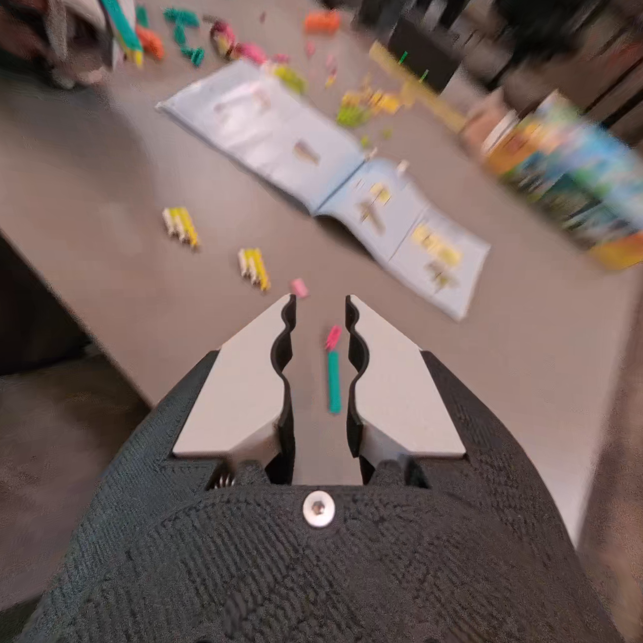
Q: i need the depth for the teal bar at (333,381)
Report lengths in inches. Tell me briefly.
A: Maybe 8.4 in.
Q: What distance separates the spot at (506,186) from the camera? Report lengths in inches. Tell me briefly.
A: The depth is 16.5 in.
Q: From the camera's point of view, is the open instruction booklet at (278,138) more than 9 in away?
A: yes
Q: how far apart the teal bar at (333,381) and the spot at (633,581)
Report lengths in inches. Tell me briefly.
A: Somewhere around 61.7 in.
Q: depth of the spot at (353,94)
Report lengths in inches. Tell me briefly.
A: Approximately 15.7 in.
